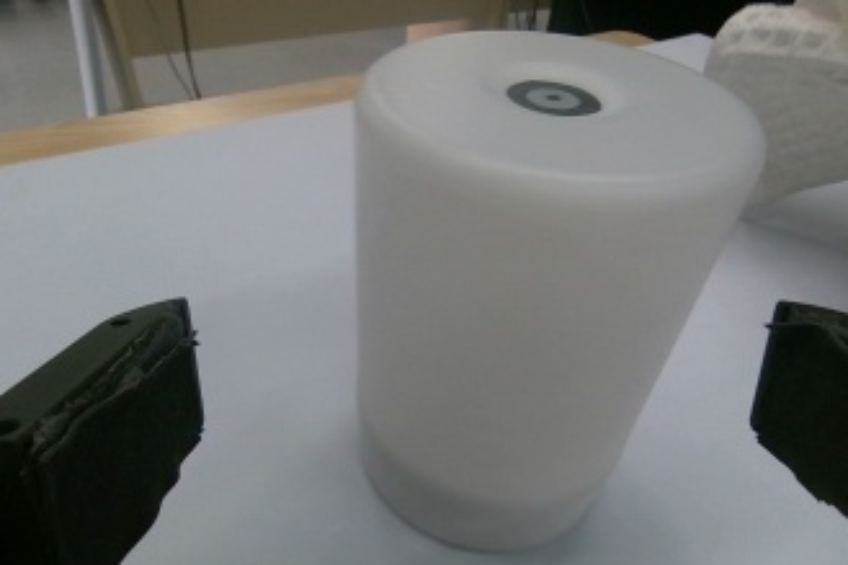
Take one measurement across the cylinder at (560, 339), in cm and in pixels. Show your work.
Real size ≈ 13.5 cm
Opposite edges: (560, 37), (560, 532)
Size in the image = 532 - 37 = 495 px
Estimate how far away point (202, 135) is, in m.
0.352
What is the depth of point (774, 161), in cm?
26.8
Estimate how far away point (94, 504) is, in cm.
6.6
